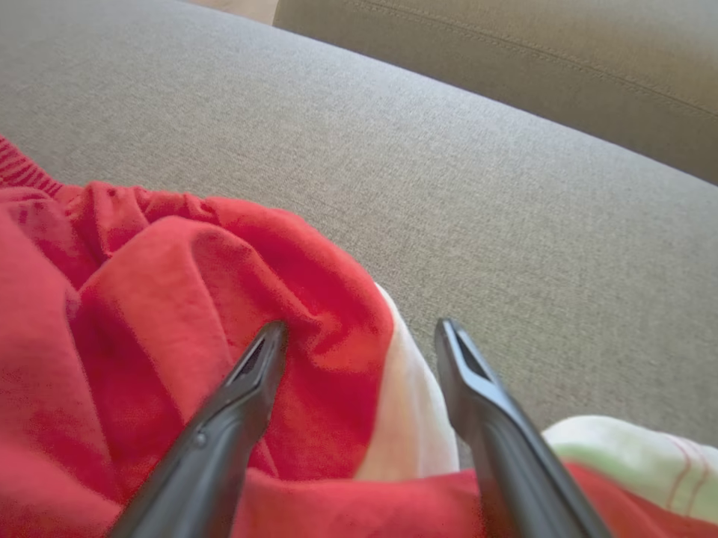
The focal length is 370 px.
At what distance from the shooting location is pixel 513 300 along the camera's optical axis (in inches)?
6.24

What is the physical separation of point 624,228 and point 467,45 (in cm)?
27.8

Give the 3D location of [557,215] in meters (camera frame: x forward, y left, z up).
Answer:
(0.193, -0.103, 0.028)

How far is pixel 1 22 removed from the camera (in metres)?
0.265

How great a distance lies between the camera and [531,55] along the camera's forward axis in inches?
14.64

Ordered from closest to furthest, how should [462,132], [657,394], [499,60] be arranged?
[657,394]
[462,132]
[499,60]

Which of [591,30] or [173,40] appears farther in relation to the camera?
[591,30]

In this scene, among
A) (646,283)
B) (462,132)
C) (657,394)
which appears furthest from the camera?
(462,132)

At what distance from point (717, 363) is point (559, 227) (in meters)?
0.086

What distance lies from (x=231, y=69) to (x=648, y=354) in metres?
0.281

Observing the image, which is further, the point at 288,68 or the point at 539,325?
the point at 288,68

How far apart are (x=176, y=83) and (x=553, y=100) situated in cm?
34.4

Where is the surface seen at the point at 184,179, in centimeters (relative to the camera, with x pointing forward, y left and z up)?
(17.7, 8.4, 4.3)

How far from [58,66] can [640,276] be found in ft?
1.174

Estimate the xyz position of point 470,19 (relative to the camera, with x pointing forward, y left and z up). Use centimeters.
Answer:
(38.5, -11.7, 26.1)

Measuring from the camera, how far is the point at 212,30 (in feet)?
0.923

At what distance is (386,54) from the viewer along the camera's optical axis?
15.41 inches

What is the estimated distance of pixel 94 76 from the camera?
22.3 centimetres

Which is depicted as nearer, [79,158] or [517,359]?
[517,359]

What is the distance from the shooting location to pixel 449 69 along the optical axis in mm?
382

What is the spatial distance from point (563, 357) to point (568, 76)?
34.2cm

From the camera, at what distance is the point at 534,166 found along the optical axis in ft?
0.709

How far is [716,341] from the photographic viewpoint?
0.527ft
